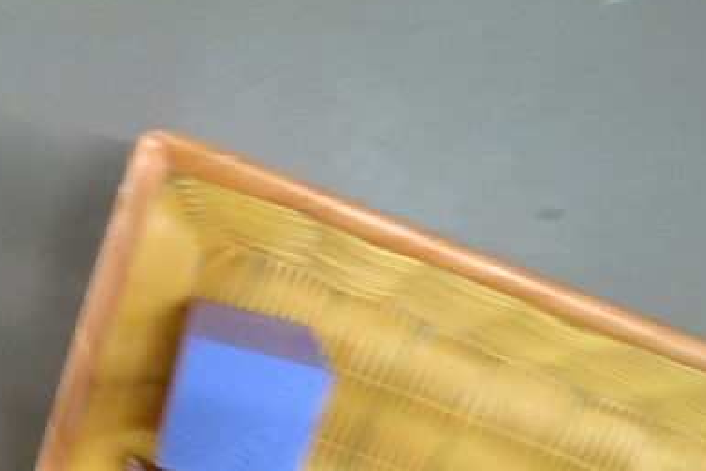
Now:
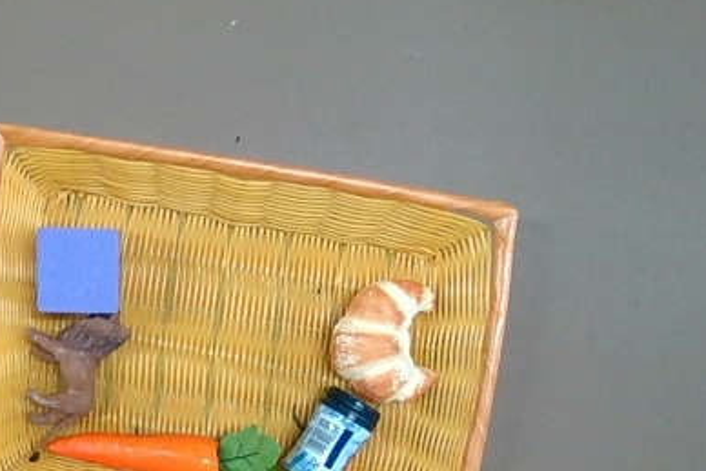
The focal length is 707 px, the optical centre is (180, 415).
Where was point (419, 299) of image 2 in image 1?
out of view
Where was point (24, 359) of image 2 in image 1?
out of view
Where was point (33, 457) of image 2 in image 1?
out of view
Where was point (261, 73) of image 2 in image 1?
[632, 107]
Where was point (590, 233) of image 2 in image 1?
out of view
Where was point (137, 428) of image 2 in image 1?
out of view
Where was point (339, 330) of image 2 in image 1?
out of view
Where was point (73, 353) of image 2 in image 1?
out of view
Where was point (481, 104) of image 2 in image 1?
out of view
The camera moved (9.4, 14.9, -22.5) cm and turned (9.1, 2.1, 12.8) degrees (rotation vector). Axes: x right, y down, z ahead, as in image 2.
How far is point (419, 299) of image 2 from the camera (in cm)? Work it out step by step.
Same point in image 1: out of view, so can't triangulate
Depth by eye: about 54.8 cm
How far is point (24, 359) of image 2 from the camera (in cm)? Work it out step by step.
Same point in image 1: out of view, so can't triangulate
Depth by eye: about 57.1 cm
